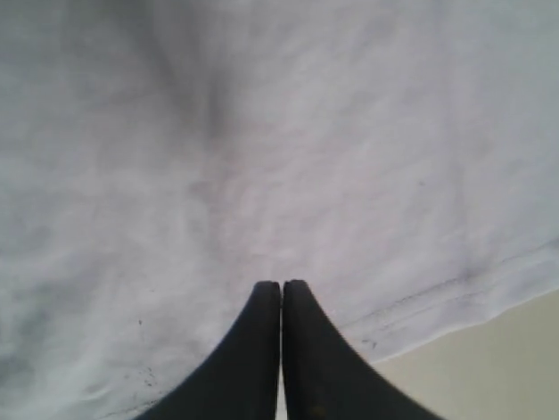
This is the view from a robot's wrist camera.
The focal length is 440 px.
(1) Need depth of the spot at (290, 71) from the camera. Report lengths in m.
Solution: 0.147 metres
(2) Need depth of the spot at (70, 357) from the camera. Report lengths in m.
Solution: 0.160 metres
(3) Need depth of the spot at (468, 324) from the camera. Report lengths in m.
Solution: 0.190 metres
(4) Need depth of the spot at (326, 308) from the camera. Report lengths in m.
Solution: 0.175 metres
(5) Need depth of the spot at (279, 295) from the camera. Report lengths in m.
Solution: 0.108 metres
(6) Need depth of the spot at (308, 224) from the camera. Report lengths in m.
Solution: 0.163 metres
